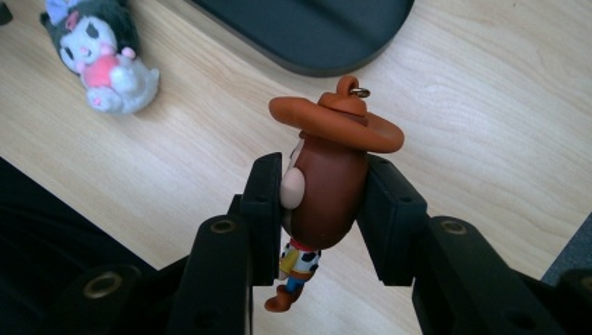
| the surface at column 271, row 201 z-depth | 0.075 m |
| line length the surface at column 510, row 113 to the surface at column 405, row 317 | 0.206 m |
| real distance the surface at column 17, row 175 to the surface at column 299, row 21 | 0.378 m |
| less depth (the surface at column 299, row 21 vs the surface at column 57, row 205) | the surface at column 299, row 21 |
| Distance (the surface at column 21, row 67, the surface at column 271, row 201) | 0.371 m |
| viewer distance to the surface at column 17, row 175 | 0.363 m |
